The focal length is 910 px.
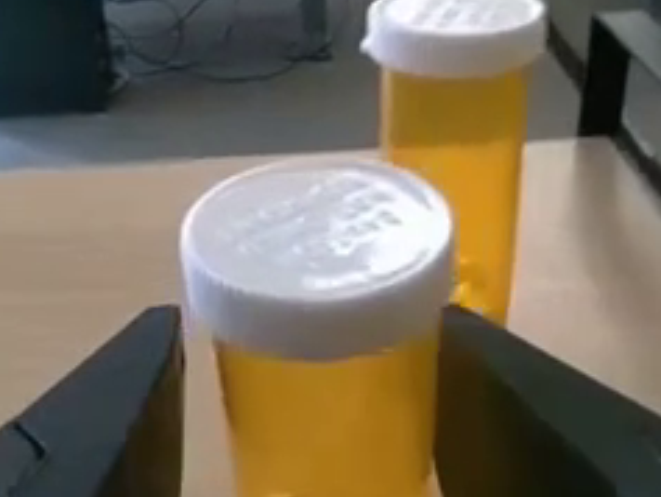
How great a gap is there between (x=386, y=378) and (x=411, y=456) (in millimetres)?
12

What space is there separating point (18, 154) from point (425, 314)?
100.11 inches

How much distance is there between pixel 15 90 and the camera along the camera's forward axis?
8.669ft

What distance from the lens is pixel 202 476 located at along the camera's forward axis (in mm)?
146

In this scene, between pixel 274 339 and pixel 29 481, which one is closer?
pixel 29 481

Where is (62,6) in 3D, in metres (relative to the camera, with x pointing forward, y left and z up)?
(2.531, 0.783, 0.704)

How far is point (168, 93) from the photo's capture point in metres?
2.784

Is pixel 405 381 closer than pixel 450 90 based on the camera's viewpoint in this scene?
Yes

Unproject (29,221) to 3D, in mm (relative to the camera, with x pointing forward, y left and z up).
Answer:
(215, 74, 6)

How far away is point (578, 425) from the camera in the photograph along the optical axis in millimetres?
78

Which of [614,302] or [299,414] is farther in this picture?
[614,302]

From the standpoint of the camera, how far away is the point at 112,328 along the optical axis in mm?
178

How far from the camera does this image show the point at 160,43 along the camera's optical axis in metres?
3.075

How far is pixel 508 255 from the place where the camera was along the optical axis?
0.516ft

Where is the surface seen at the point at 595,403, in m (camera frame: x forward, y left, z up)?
(0.083, -0.023, -0.013)

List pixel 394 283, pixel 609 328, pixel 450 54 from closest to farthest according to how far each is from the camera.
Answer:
pixel 394 283
pixel 450 54
pixel 609 328

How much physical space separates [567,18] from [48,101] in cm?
175.2

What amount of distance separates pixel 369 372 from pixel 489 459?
0.045 feet

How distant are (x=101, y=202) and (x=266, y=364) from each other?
0.470ft

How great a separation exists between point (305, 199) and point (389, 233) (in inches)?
0.41

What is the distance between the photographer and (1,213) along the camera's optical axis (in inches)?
8.63

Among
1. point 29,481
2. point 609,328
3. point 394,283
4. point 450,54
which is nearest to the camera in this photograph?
point 29,481

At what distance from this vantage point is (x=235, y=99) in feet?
8.953
